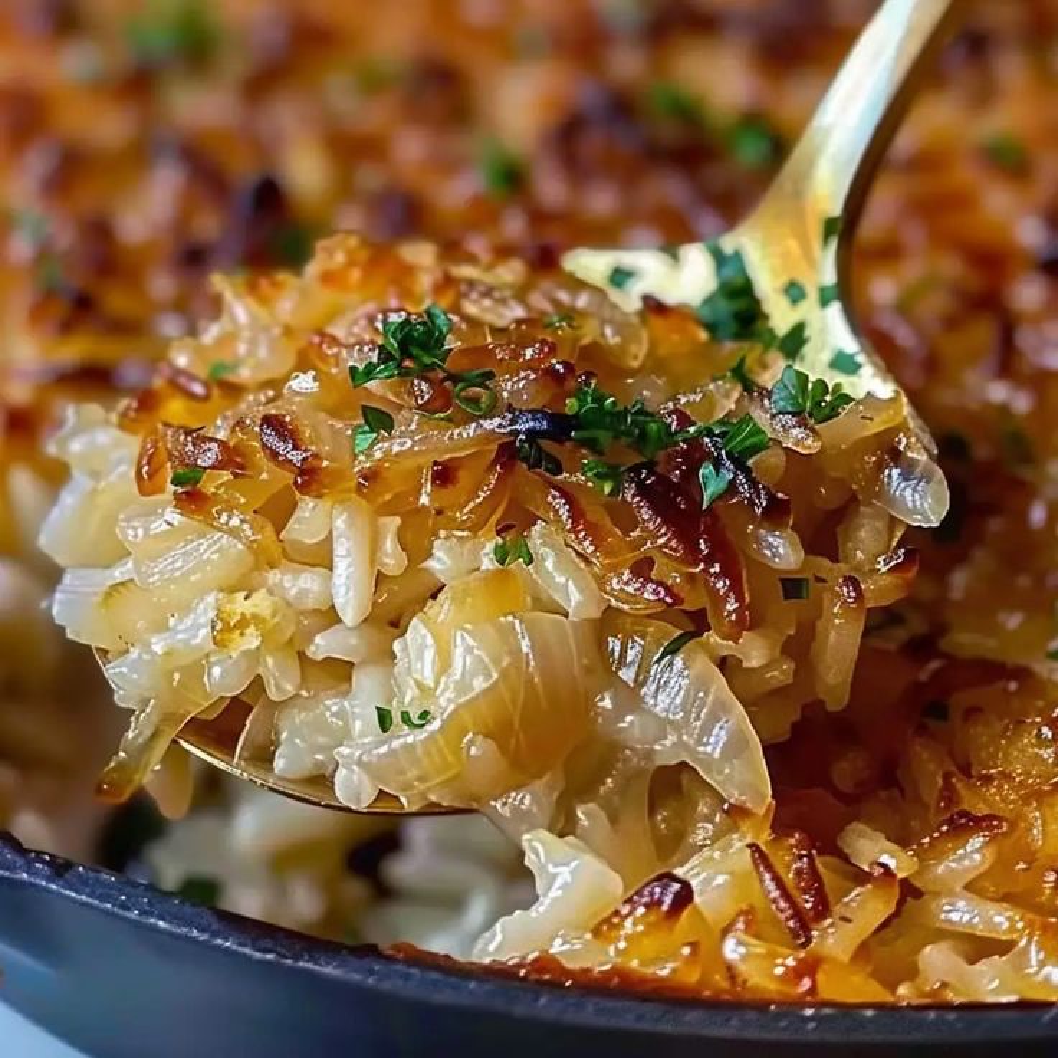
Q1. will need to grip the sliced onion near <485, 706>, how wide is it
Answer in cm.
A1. 1.4cm

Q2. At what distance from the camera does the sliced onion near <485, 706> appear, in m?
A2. 0.184m

